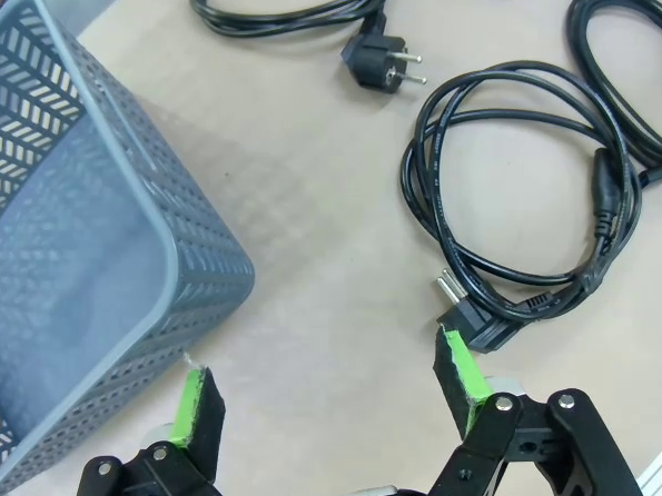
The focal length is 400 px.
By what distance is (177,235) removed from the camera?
0.131 meters

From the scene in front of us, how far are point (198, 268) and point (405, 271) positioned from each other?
13.7 centimetres

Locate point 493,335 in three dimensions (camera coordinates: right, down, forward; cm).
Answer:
(9.1, 4.9, 21.1)

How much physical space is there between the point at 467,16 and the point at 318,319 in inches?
9.49

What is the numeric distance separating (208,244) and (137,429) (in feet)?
0.587

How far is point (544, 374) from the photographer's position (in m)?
0.227

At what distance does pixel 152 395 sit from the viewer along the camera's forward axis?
252 millimetres

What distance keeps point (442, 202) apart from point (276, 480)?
21.3 centimetres

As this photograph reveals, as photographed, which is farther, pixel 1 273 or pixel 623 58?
pixel 1 273

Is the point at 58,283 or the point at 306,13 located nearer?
the point at 306,13

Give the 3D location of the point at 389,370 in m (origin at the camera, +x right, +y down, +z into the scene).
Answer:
(0.036, 0.075, 0.238)

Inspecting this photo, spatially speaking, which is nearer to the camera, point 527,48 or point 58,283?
point 527,48

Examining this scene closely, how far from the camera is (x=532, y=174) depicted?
23.9 cm

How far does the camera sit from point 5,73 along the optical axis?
173mm

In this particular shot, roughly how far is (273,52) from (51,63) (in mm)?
155

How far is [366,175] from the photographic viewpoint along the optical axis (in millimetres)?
250

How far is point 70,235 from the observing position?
268 millimetres

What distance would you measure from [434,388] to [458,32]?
0.800 ft

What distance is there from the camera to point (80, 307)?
26.2 centimetres

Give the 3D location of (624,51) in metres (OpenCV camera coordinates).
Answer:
(0.238, -0.160, 0.237)

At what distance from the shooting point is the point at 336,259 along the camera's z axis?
24.7 centimetres
